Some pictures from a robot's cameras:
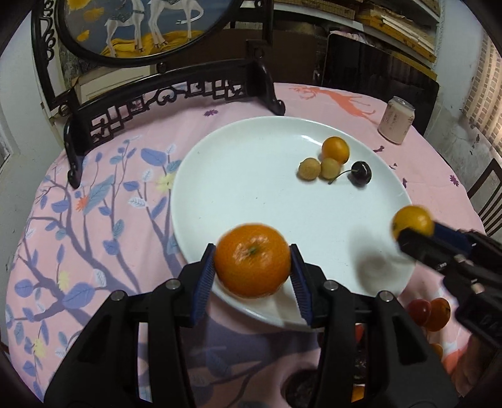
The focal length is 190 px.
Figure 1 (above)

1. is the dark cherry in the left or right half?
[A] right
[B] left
A
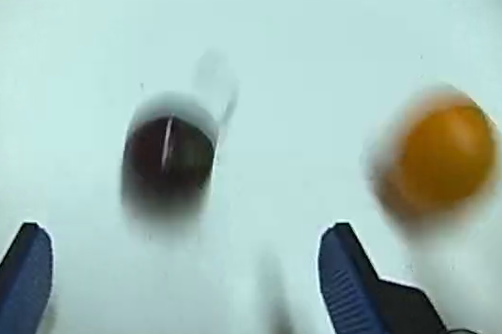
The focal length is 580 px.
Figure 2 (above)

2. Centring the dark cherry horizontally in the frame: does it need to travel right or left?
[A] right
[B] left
A
